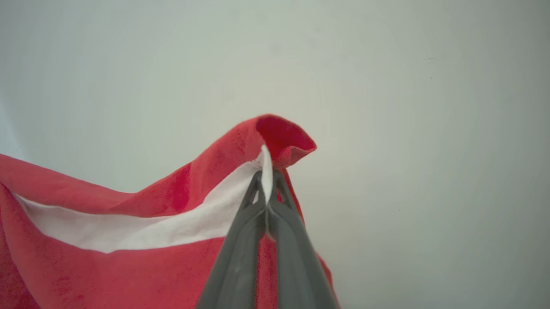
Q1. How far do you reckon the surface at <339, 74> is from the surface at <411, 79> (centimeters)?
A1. 12.2 cm.

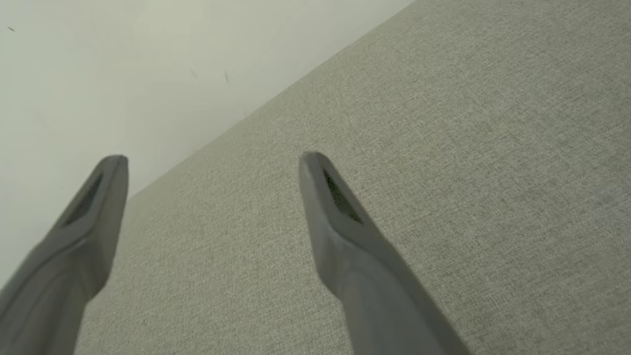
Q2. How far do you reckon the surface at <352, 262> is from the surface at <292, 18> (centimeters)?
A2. 53.5 cm.

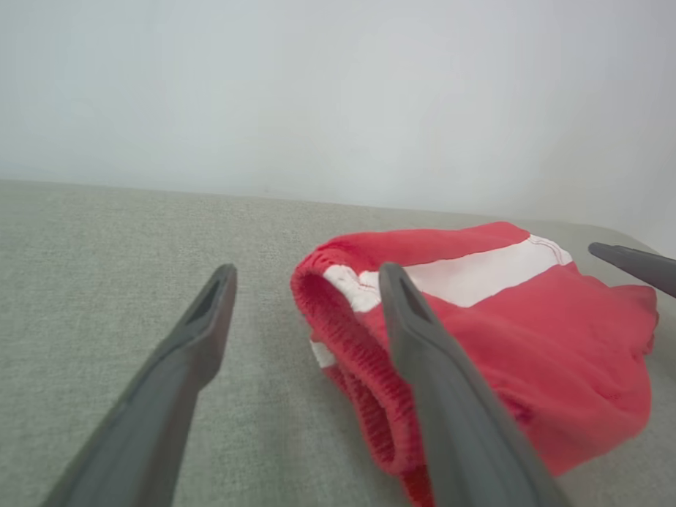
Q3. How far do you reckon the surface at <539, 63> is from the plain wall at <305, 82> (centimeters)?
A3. 34.2 cm.

